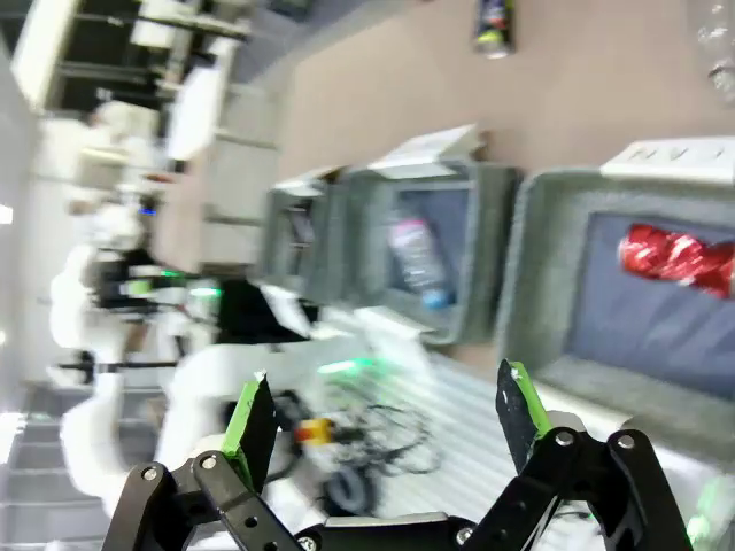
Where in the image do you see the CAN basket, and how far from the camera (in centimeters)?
[540, 276], 43.5 centimeters

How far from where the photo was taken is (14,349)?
363.5 cm

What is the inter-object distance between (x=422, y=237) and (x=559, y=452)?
1.697 ft

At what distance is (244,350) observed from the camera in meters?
0.867

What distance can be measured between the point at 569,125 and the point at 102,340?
961 millimetres

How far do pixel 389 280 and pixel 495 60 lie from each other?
0.388 meters

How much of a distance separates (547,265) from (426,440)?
51.8 centimetres

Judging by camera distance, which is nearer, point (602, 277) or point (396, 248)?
point (602, 277)

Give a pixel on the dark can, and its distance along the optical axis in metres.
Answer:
(496, 25), 0.473 metres

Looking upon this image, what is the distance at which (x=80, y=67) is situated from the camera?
13.403 feet

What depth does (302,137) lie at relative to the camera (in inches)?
38.88

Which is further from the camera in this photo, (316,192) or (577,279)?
(316,192)

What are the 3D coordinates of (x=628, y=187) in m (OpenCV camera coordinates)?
(0.262, -0.097, 0.358)

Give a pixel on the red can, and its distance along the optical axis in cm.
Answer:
(677,255), 30.5 cm

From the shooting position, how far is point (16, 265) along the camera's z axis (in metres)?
3.719

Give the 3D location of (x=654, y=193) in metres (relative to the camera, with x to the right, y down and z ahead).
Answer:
(0.284, -0.090, 0.343)

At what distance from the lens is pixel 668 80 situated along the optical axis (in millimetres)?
330

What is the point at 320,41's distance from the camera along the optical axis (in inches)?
104.06

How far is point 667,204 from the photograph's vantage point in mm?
337

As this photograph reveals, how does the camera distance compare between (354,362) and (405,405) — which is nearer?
(405,405)
